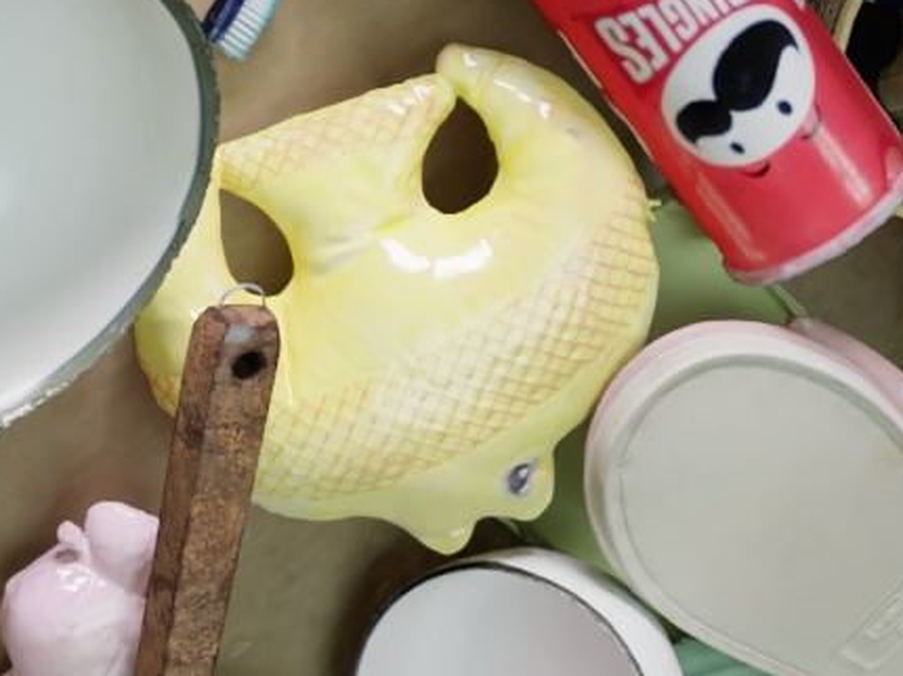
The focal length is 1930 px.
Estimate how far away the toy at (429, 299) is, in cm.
60.7
